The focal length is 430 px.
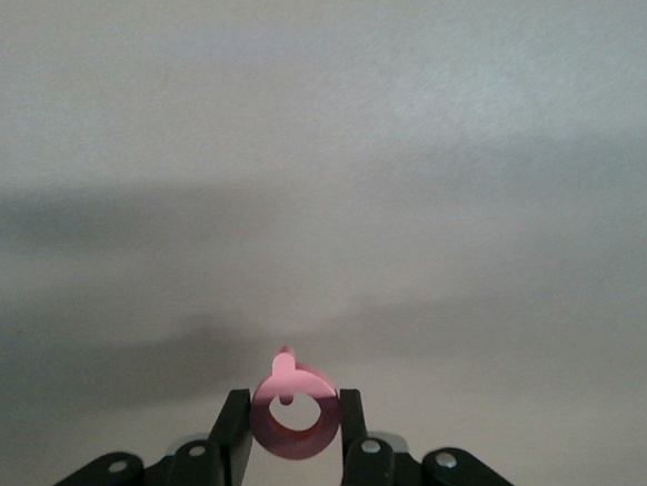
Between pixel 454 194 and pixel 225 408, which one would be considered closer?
pixel 225 408

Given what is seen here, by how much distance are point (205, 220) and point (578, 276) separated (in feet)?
0.681

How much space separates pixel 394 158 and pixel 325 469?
0.183 metres

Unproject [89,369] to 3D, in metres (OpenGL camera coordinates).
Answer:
(-0.125, -0.068, -0.226)

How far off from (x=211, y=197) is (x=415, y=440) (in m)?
0.182

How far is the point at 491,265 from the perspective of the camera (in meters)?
0.235

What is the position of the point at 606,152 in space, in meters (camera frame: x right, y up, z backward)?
(0.151, 0.048, -0.229)

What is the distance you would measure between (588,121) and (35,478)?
0.358 m

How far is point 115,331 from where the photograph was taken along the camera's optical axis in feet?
0.731

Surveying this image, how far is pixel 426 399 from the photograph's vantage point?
24.7 centimetres

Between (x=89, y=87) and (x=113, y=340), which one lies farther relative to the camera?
(x=113, y=340)

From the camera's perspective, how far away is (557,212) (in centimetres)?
23.3

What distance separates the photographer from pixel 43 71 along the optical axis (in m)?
0.198

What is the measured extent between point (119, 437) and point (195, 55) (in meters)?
0.206

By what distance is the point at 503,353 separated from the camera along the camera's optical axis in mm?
246

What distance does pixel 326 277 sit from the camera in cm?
22.8

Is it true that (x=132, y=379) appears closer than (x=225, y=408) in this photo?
No

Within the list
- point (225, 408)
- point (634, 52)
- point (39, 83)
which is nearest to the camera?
point (225, 408)

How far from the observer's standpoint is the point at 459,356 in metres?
0.244

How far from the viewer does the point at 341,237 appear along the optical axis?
225 millimetres

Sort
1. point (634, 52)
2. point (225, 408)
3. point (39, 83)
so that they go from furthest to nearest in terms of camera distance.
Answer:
point (634, 52) > point (39, 83) > point (225, 408)

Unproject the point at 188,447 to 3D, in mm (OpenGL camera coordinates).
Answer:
(-37, -56, -115)

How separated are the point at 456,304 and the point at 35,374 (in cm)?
23.0
